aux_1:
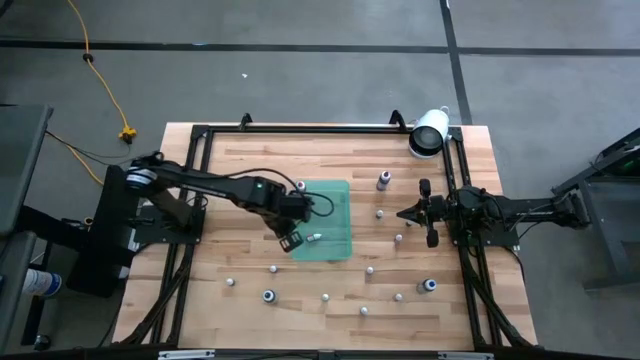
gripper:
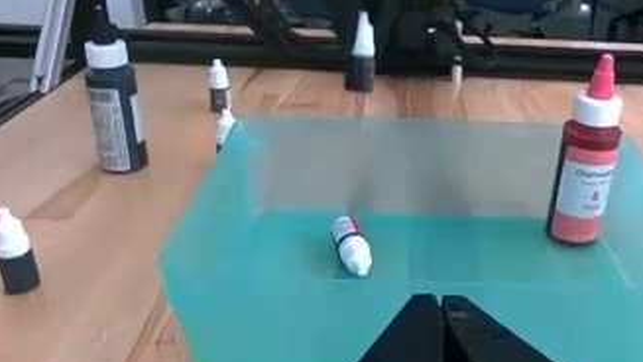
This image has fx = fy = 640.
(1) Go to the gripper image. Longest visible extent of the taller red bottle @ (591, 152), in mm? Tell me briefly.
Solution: Roughly 119 millimetres.
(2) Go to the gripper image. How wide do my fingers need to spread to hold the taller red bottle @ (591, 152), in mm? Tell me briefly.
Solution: Roughly 33 millimetres.
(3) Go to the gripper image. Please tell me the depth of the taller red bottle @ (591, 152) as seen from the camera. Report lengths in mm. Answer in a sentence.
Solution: The camera is 381 millimetres from the taller red bottle @ (591, 152).
